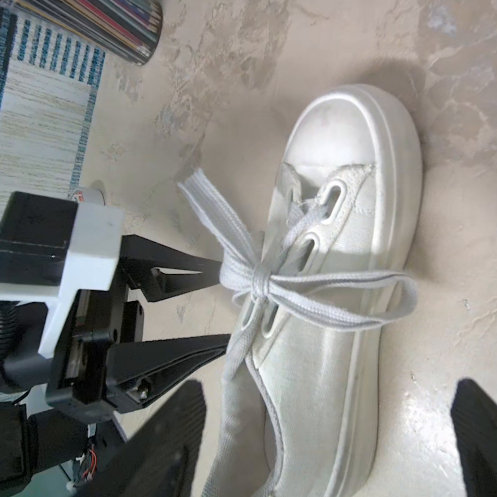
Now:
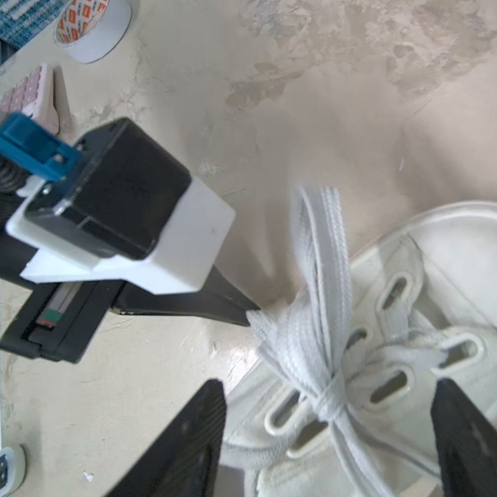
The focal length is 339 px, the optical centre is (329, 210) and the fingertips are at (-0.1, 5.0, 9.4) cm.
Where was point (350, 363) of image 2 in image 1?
[273, 259]
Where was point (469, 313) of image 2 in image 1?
[327, 172]
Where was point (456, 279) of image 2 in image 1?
[311, 160]
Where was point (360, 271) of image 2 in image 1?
[274, 209]
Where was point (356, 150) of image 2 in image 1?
[257, 147]
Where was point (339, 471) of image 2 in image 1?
[302, 323]
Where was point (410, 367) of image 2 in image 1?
[311, 232]
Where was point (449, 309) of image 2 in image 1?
[319, 181]
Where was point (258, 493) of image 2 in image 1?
[258, 369]
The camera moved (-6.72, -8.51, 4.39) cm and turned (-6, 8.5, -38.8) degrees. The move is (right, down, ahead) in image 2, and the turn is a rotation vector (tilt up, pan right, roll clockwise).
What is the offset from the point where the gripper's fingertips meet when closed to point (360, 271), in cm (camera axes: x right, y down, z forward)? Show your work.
Match in image 1: (274, 209)
Lens distortion: small
Corrected for the turn = (274, 209) rotated by (6, -8.5, 38.8) degrees = (249, 123)
Disparity in y = 123 - 271 = -148 px
Pixels from centre = 123 - 210 = -87 px
Depth = (focal length * move down - pixels from centre * move ahead) / disparity = (339 * (-8.51) - (-87) * 4.39) / (-148) = (-2884.89 - (-381.93)) / (-148) = -2502.96 / (-148) = 16.9 cm
Right of the camera ≈ 1.6 cm
Down from the camera ≈ 2.8 cm
From the fingertips = (right, down, depth) - fingertips = (1.6, 2.8, 16.9) - (-0.1, 5.0, 9.4) = (1.7, -2.2, 7.5) cm
Between the fingers? no
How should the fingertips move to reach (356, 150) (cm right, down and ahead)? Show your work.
Match in image 1: (257, 147)
Lens distortion: small
Corrected for the turn = (257, 147) rotated by (6, -8.5, 38.8) degrees = (275, 59)
Disparity in y = 59 - 150 = -91 px
Pixels from centre = 59 - 210 = -151 px
Depth = (focal length * move down - pixels from centre * move ahead) / disparity = (339 * (-8.51) - (-151) * 4.39) / (-91) = (-2884.89 - (-662.89)) / (-91) = -2222 / (-91) = 24.4 cm
Right of the camera ≈ 2.0 cm
Down from the camera ≈ -4.1 cm
From the fingertips = (right, down, depth) - fingertips = (2.0, -4.1, 24.4) - (-0.1, 5.0, 9.4) = (2.1, -9.1, 15.0) cm
Between the fingers? no
